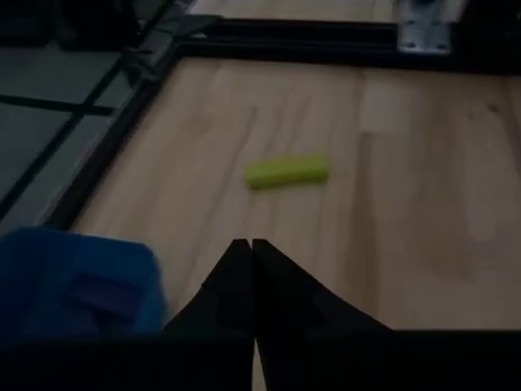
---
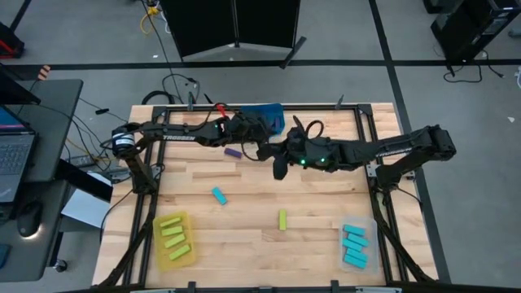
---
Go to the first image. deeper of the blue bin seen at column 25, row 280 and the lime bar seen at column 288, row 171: the lime bar
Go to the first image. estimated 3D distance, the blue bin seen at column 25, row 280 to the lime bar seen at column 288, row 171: 24 cm
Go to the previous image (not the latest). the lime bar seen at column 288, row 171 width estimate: 3 cm
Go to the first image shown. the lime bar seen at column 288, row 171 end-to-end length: 8 cm
